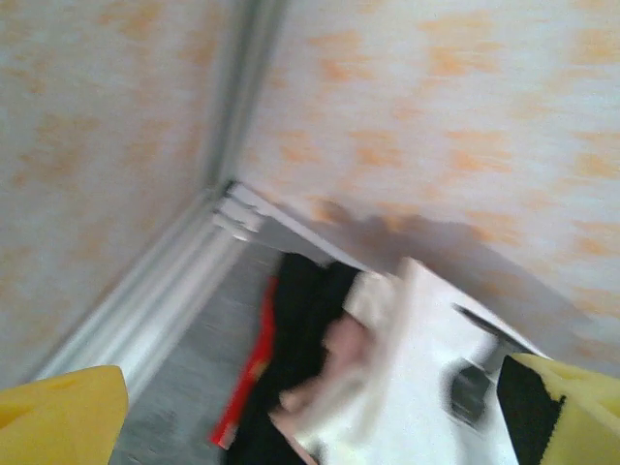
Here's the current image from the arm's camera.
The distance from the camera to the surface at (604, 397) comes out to 71 mm.
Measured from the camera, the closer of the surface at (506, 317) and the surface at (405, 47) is the surface at (405, 47).
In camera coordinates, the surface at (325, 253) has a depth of 496 mm.
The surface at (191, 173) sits 451 mm from the camera.
